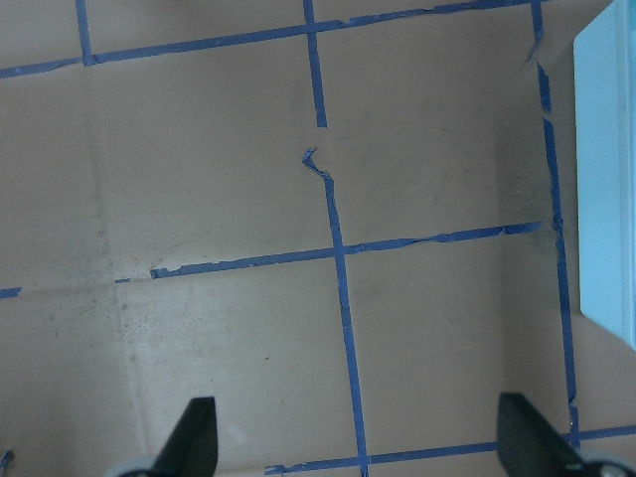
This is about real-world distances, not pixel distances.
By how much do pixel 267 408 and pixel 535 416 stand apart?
0.438 meters

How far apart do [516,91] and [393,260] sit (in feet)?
0.727

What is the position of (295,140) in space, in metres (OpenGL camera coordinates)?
(-0.031, 0.103, -0.497)

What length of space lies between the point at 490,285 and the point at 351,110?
0.243 m

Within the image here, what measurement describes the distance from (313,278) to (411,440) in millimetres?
216

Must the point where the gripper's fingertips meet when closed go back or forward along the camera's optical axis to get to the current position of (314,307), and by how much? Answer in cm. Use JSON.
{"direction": "forward", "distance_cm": 35.1}

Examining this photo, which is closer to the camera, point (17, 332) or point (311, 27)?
point (311, 27)

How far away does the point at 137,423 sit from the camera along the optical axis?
0.527 m

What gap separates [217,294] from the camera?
0.513m

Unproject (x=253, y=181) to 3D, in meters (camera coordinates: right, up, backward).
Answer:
(-0.076, 0.059, -0.502)

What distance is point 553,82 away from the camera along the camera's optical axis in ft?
1.589

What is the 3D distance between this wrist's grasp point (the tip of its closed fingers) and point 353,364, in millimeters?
365

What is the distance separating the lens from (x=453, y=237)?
1.642 ft

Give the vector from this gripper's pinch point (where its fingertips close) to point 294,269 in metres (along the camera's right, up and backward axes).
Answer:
(-0.043, 0.022, -0.348)

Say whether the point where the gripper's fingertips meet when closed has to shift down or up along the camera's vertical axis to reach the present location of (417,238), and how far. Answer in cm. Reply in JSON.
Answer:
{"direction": "up", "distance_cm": 5.7}

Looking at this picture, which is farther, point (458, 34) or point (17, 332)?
point (17, 332)

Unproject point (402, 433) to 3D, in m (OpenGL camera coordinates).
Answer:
(0.089, -0.225, -0.519)

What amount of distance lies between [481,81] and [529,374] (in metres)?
0.324

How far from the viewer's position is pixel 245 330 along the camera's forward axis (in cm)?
51.5

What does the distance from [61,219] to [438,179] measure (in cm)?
41.9

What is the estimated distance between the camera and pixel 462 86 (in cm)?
48.7

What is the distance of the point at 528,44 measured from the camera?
482 millimetres

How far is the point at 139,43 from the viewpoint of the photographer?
1.618 feet

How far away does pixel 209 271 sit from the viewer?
20.11 inches
